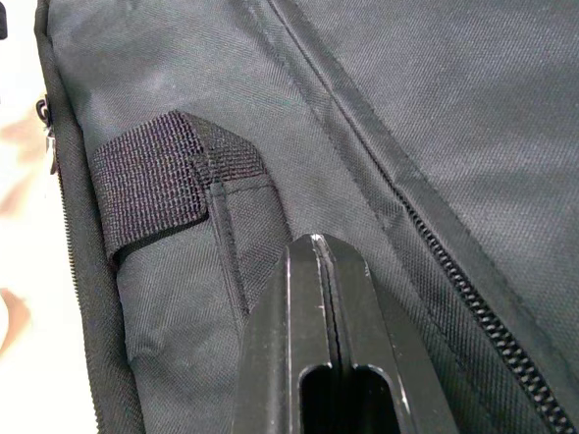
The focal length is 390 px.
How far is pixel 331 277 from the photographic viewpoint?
75 millimetres

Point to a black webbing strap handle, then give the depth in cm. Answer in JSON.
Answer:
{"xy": [159, 181], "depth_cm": 11.7}

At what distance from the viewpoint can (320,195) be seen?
109mm

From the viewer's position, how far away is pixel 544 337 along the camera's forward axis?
76mm

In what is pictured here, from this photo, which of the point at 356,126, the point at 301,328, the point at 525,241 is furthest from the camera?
the point at 356,126

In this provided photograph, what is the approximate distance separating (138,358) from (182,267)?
1.04 inches

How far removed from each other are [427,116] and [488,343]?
5.9 centimetres

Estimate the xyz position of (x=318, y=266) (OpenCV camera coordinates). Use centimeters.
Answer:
(0.6, 1.0, 7.7)

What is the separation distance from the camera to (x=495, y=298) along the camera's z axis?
0.260ft

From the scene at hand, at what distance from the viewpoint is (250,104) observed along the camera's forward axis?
13.0cm

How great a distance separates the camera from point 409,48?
115mm

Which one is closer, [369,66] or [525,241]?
[525,241]

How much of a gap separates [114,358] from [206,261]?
0.114ft

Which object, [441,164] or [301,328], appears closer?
[301,328]

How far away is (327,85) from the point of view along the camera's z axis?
119mm

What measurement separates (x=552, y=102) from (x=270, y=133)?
78 mm

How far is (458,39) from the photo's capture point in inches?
4.38

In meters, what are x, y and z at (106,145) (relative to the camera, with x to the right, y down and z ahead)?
(-0.066, -0.025, 0.136)
